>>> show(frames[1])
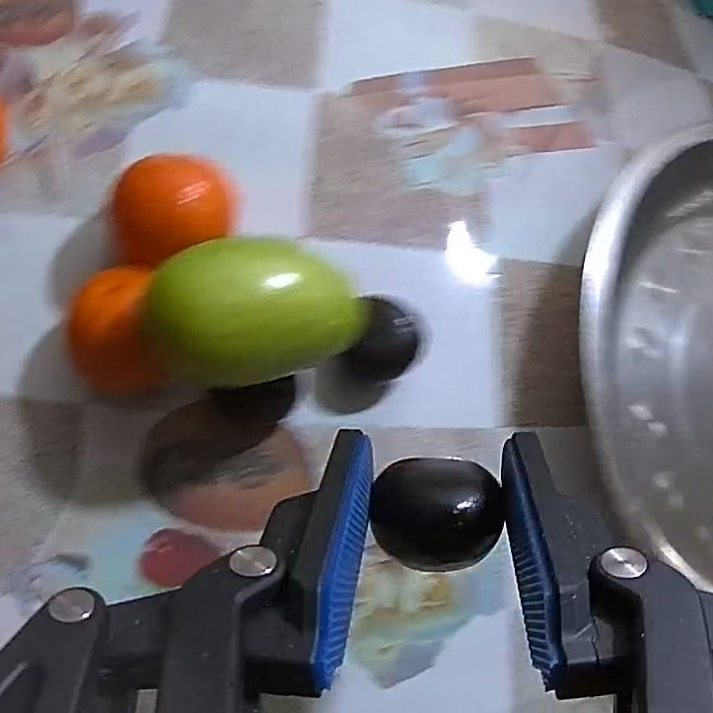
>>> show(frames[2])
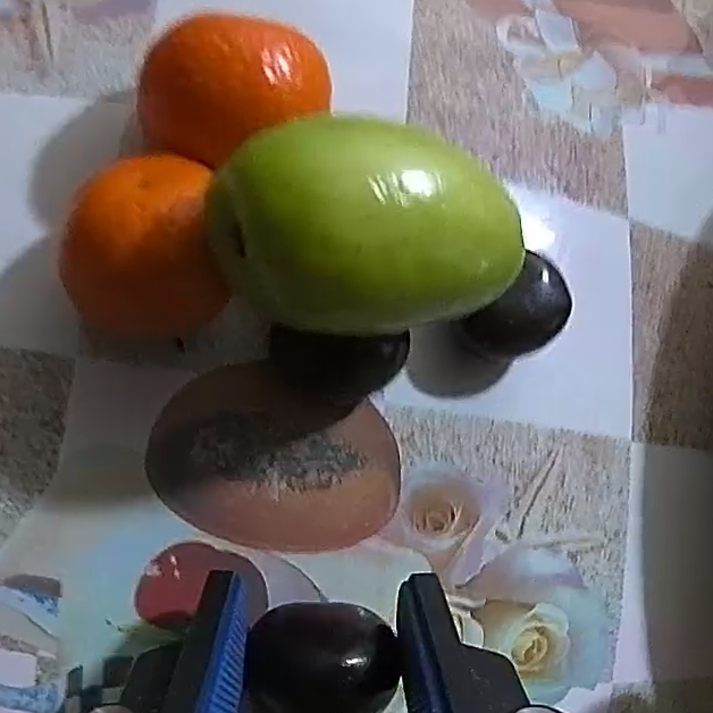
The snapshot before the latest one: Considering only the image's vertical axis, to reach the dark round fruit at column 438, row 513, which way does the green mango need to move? Down.
